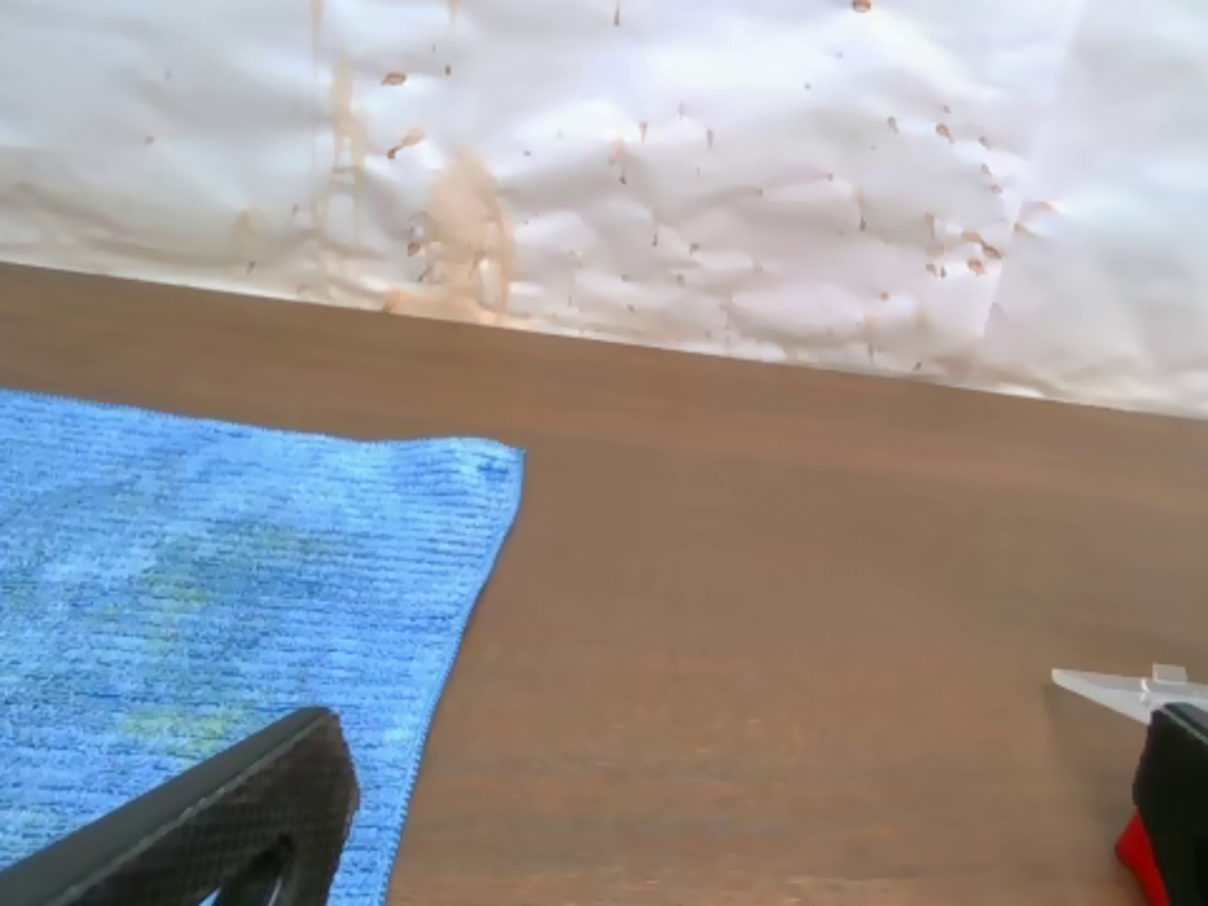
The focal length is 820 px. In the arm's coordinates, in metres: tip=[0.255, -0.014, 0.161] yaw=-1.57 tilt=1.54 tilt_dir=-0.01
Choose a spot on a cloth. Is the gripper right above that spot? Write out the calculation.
Cloth: at (164, 630)
Going straight down, the gripper lands: below the picture
Error right in the picture ≈ -0.199 m
Error up in the picture ≈ 0.157 m
Picture right, in the arm's axes = (cos(yaw), sin(yaw)) = (cos(-1.57), sin(-1.57)) = (0.001, -1.000)
Picture up, in the arm's axes = (-sin(yaw), cos(yaw)) = (1.000, 0.001)
Move = error right * picture right + error up * picture up = -0.199 * (0.001, -1.000) + 0.157 * (1.000, 0.001) = (0.157, 0.199) m
Goal = tip + move = (0.255, -0.014) + (0.157, 0.199) = (0.412, 0.185) m
Distance to move = sqrt(0.157^2 + 0.199^2) = 0.253 m
Lined up (within 0.02 m)? 0.253 >= 0.02, so no
